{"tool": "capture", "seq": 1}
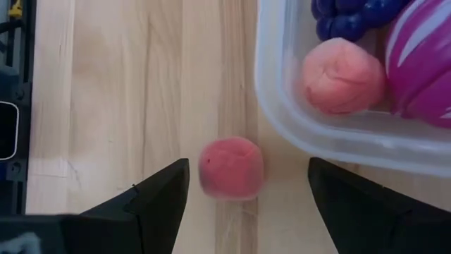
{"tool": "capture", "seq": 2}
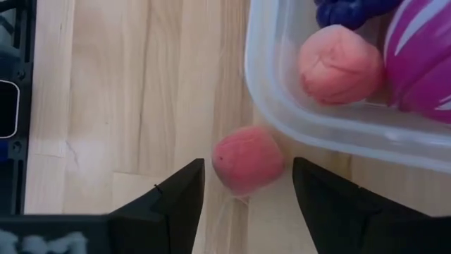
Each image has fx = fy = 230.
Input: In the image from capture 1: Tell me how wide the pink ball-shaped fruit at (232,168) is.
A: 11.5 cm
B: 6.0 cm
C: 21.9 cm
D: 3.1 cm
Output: D
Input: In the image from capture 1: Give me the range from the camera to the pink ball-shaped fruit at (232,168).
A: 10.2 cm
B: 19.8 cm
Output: A
